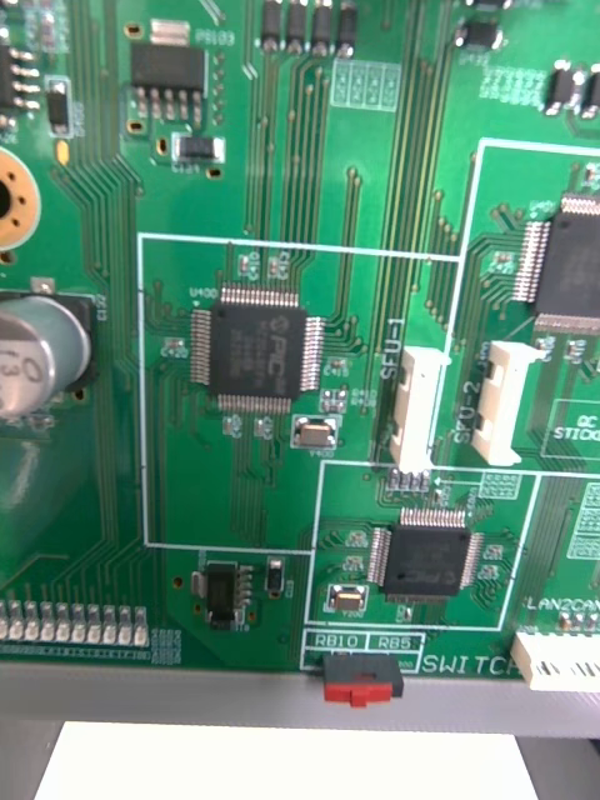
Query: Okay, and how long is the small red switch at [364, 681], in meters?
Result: Approx. 0.010 meters.
